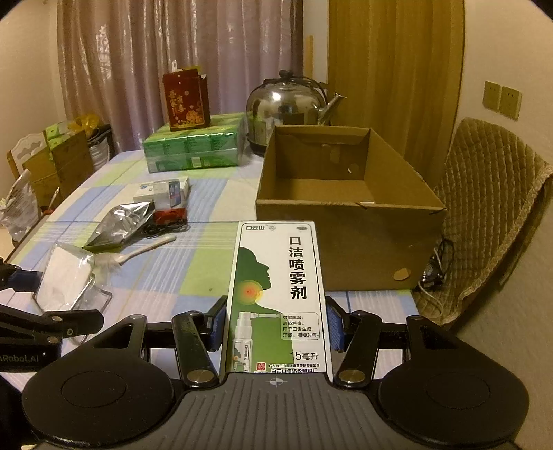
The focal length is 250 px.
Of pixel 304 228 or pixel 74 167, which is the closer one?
pixel 304 228

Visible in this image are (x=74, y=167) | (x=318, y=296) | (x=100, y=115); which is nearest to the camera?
(x=318, y=296)

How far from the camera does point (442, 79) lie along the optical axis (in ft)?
2.039

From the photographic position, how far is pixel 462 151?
0.628m

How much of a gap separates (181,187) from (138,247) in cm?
16.9

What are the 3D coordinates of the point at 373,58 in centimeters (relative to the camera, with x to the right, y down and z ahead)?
(30.3, -55.8, 61.2)

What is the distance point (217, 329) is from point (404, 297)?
0.286 m

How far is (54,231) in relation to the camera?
447 mm

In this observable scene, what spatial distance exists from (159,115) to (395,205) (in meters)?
1.656

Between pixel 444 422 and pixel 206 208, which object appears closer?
pixel 444 422

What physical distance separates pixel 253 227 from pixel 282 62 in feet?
4.978

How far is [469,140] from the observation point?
23.24 inches

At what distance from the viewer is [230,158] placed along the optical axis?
62.7 centimetres

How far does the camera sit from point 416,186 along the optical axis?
309mm

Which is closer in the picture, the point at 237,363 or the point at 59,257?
the point at 237,363

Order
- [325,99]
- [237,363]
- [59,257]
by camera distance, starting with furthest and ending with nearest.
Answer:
1. [325,99]
2. [59,257]
3. [237,363]

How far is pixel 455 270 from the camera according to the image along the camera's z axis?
659mm

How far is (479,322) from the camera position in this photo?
24.28 inches

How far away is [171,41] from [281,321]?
5.664 feet

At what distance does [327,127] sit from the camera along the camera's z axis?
494 mm

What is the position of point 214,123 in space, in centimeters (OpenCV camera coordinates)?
(-17.3, -33.4, 67.5)

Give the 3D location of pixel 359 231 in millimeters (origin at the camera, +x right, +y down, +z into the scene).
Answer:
(88, -9, 260)

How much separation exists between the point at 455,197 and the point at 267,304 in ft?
2.697
